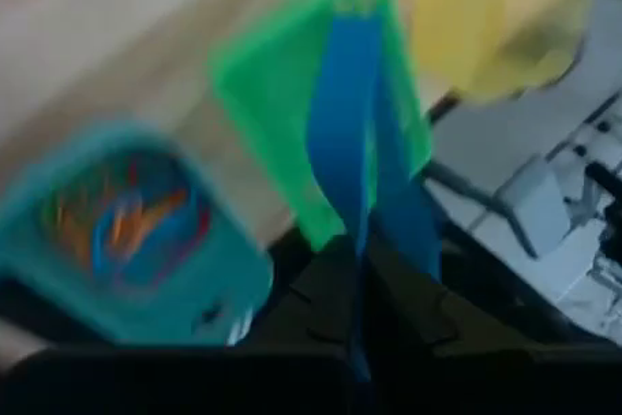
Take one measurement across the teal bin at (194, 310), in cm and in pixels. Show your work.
Physical size ~ 16.0 cm
Edges: (14, 184), (267, 294)
Size in the image = sqrt((267 - 14)**2 + (294 - 184)**2) = 276 px
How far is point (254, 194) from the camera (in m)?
0.333
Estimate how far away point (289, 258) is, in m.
0.383
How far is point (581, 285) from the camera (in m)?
2.212
